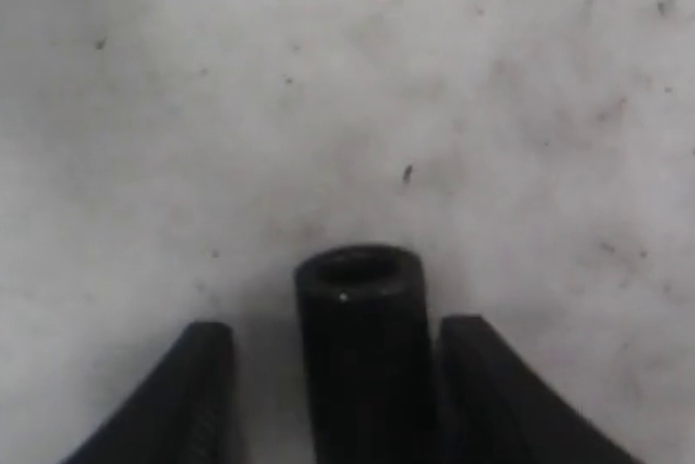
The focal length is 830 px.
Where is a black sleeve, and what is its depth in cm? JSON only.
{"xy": [367, 382], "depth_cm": 10.9}
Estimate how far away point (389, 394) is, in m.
0.110
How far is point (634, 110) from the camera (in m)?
0.119
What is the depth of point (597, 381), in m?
0.128
